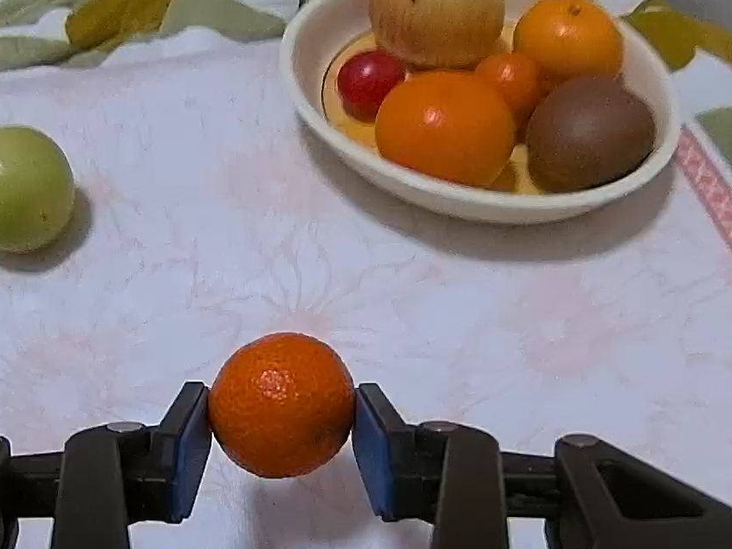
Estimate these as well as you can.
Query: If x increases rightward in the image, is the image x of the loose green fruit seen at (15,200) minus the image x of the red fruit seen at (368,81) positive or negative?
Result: negative
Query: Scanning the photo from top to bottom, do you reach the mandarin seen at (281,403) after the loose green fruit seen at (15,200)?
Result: yes
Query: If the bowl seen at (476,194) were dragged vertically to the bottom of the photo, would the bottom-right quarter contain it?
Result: yes
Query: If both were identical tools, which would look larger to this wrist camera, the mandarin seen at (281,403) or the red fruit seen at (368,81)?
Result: the mandarin
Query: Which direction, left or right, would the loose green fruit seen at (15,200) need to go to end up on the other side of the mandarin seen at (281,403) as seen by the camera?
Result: right
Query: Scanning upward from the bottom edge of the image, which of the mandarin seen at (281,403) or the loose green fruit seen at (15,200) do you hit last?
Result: the loose green fruit
